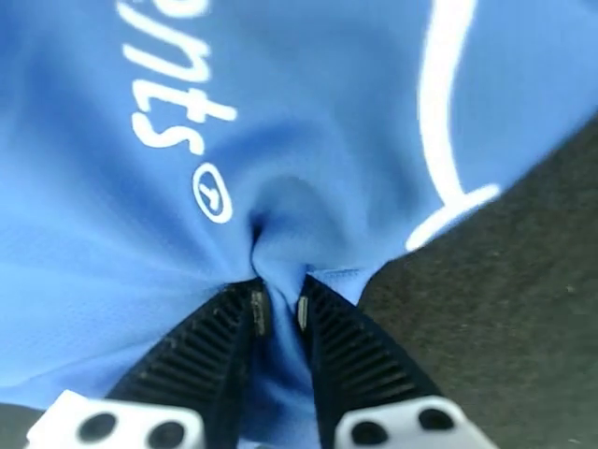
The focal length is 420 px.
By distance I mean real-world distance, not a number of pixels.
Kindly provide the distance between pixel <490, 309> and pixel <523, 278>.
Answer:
Roughly 1.7 centimeters.
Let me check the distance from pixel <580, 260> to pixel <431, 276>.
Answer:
Roughly 4.6 centimeters.
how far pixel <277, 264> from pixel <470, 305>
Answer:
Roughly 7.3 centimeters.
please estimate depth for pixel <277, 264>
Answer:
Roughly 11.8 centimeters.
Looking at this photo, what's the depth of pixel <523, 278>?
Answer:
Roughly 13.8 centimeters.
